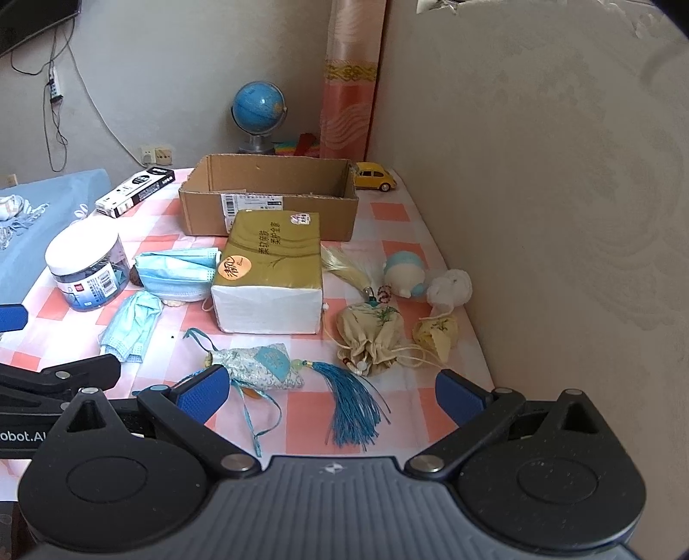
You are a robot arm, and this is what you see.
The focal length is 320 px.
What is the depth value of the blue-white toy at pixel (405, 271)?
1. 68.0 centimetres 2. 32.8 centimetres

2. 32.8 centimetres

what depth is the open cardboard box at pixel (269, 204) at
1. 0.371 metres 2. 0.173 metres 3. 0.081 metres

1. 0.371 metres

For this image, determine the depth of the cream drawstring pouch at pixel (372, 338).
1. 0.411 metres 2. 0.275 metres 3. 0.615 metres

2. 0.275 metres

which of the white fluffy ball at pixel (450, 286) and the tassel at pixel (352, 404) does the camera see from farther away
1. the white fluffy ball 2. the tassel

1. the white fluffy ball

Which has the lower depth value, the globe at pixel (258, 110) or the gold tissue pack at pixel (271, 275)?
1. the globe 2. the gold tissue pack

2. the gold tissue pack

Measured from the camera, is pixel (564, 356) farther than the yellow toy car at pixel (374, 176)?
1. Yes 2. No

2. No

